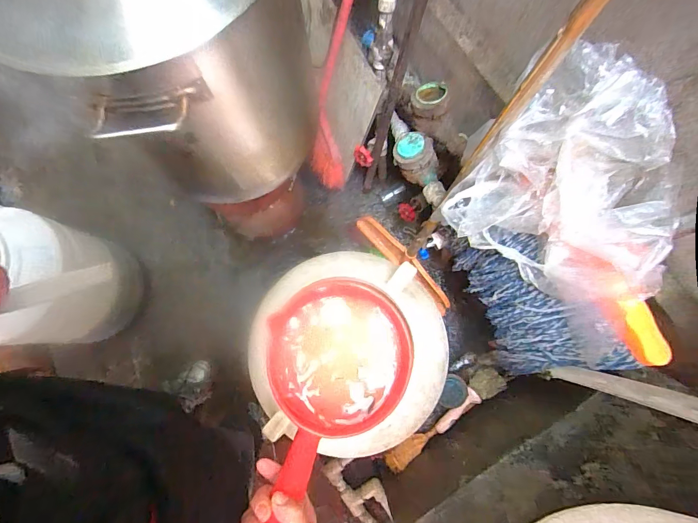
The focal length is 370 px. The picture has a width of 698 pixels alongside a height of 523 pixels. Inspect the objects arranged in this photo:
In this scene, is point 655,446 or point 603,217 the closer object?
point 603,217

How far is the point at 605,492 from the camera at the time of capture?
0.61 metres

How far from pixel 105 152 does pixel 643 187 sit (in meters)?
1.34

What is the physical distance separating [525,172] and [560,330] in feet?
0.78

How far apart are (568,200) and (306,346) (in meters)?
0.41

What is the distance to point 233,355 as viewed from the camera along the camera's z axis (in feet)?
3.56

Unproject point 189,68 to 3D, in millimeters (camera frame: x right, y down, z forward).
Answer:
(-175, -212, 409)

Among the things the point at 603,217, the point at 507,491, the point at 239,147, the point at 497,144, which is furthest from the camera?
the point at 507,491

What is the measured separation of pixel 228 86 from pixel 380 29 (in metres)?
0.39

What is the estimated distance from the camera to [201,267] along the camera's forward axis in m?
1.12

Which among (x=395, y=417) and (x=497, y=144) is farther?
(x=395, y=417)

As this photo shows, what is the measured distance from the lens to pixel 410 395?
0.58m

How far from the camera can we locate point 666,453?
0.60 metres

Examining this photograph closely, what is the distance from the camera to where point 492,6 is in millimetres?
615

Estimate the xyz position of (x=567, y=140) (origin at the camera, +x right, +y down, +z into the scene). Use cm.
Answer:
(27.0, -15.0, 45.9)

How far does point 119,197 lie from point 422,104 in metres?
0.94

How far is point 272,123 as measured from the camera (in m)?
0.57

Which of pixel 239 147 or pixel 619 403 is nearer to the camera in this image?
pixel 239 147

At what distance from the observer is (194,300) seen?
1.11 meters

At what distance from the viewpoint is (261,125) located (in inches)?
21.87

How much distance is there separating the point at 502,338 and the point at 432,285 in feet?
0.77

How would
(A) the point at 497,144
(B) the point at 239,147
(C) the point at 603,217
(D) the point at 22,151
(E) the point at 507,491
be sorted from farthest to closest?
(D) the point at 22,151 > (E) the point at 507,491 > (B) the point at 239,147 > (A) the point at 497,144 > (C) the point at 603,217

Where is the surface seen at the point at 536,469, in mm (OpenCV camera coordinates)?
(322, 358, 640)
